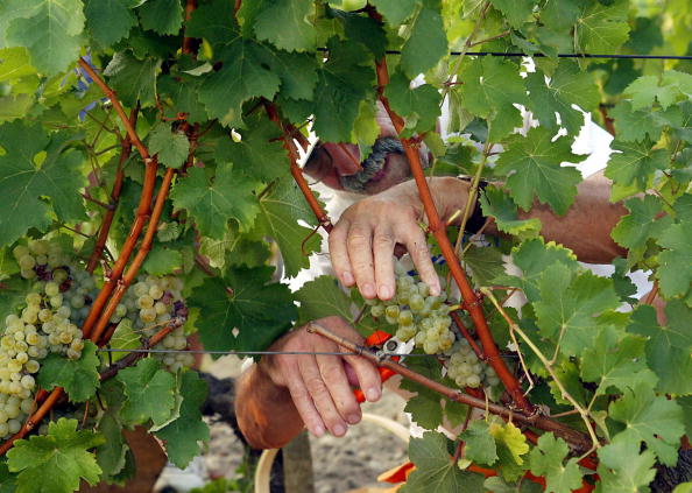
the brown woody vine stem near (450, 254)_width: 0.01 m
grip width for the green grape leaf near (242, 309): 0.11 m
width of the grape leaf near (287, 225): 0.10 m
